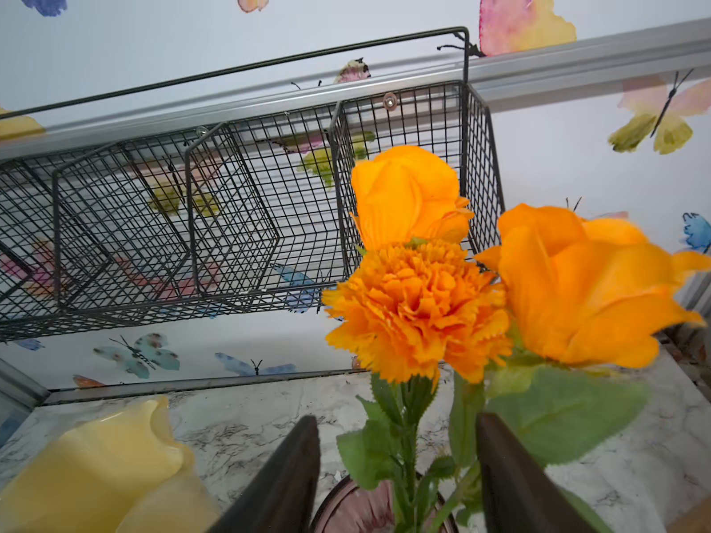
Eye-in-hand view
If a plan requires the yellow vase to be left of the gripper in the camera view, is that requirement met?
Yes
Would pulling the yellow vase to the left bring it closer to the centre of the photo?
No
